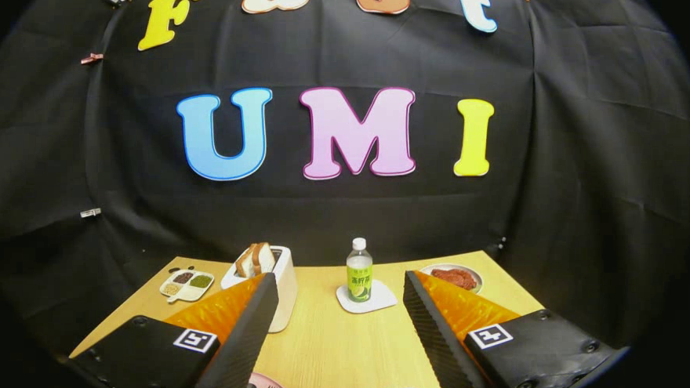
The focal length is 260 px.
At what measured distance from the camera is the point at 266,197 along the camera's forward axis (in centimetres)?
76.3

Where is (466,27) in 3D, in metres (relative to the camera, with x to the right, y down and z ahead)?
(0.419, -0.635, 0.614)

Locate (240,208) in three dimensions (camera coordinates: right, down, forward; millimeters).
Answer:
(-333, 58, 772)

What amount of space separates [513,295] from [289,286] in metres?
0.56

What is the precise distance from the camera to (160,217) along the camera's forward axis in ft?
2.55

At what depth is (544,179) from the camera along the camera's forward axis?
0.76m

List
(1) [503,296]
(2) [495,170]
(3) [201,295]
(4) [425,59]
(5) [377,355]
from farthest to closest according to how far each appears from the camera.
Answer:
1. (2) [495,170]
2. (4) [425,59]
3. (3) [201,295]
4. (1) [503,296]
5. (5) [377,355]

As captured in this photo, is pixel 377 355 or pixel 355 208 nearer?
pixel 377 355

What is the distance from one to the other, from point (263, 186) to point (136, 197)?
0.55 metres

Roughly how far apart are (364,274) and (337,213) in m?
0.29

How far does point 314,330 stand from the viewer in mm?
492

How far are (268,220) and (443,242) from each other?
60.3cm

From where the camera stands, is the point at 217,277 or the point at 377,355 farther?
the point at 217,277

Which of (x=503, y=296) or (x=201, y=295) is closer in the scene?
(x=503, y=296)

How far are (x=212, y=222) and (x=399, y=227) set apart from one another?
0.63m

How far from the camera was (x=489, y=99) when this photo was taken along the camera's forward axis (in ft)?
2.31

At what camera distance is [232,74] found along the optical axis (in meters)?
0.63

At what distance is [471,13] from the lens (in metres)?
0.59

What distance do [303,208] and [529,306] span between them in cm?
71.7

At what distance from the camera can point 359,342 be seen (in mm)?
444

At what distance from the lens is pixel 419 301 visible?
11.3cm

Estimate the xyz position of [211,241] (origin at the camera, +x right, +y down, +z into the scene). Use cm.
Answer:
(-46.8, 19.8, 80.8)

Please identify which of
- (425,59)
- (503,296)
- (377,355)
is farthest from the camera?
(425,59)
